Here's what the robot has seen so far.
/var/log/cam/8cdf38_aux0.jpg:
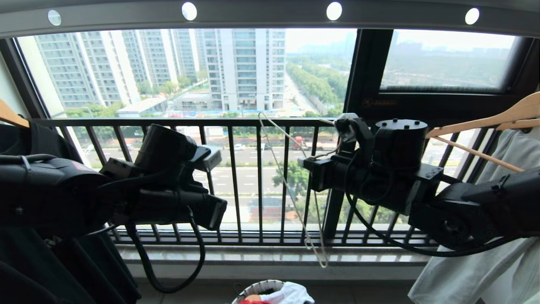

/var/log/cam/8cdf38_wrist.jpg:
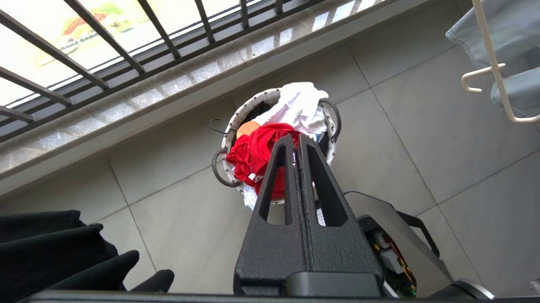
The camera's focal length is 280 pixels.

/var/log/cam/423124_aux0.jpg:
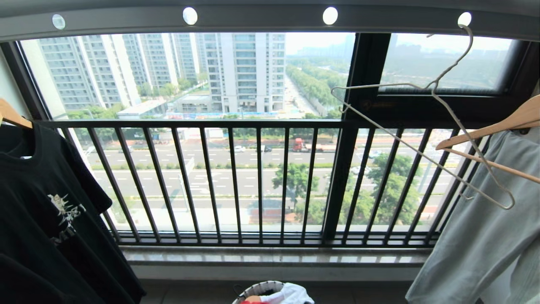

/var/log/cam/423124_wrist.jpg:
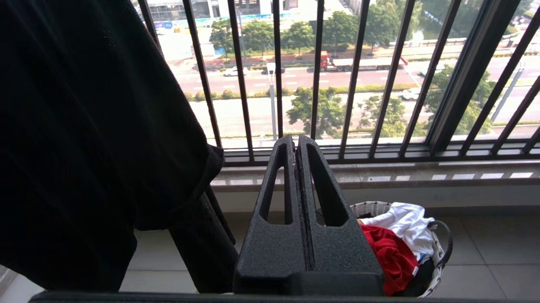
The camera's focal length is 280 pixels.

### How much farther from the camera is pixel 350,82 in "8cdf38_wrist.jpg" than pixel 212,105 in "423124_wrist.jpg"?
193 mm.

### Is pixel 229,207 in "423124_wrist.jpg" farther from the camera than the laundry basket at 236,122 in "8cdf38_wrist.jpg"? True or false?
True.

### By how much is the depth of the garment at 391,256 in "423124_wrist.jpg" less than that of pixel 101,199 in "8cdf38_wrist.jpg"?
405 mm.

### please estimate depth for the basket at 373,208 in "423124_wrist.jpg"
Roughly 1023 mm.

